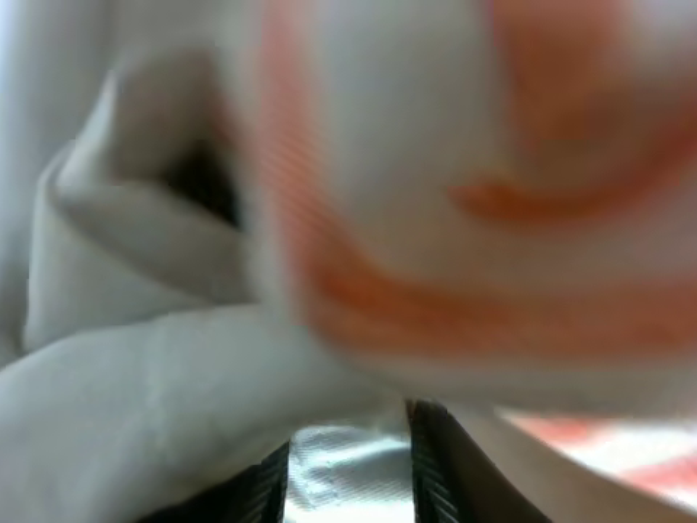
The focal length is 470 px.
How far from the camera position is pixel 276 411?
0.084 meters

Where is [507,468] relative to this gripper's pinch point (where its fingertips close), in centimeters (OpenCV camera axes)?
(3.5, 1.2, 1.0)

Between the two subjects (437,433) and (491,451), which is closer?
(437,433)

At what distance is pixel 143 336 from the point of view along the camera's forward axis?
3.28 inches

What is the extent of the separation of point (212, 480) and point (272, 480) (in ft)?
0.074

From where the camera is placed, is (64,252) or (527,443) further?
(527,443)

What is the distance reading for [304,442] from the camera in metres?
0.099

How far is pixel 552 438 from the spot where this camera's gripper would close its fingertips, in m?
0.044

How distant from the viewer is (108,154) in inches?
2.96

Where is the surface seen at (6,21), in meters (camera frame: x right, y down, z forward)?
(-0.053, -0.037, 0.072)

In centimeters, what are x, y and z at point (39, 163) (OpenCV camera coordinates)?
(-5.2, -1.6, 7.8)

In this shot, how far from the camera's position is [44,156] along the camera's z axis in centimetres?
7.8

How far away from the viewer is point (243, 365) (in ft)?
0.269

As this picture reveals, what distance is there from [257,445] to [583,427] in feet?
0.223

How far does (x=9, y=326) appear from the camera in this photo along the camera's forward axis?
8.5 centimetres

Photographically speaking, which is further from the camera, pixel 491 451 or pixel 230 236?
pixel 491 451

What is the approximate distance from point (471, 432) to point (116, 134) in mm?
89

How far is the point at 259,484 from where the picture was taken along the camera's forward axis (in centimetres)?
7.0

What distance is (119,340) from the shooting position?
0.084 metres

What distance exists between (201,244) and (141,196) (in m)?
0.012

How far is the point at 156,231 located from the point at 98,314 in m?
0.019

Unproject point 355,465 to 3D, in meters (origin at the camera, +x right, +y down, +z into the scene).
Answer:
(0.001, 0.044, 0.102)

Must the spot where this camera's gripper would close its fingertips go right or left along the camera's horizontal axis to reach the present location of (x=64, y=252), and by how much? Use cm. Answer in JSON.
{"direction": "left", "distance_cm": 4.7}
